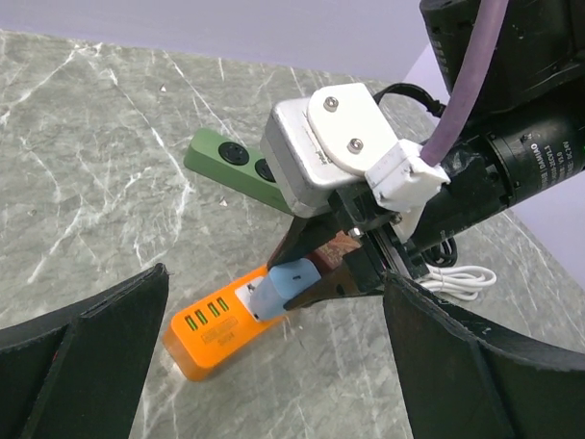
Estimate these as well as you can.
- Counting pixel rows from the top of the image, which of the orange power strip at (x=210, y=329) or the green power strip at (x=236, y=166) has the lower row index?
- The green power strip.
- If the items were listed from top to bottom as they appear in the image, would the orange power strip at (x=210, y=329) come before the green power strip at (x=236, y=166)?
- No.
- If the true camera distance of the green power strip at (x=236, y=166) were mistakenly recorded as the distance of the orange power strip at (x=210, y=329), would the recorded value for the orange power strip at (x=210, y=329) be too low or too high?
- Too high.
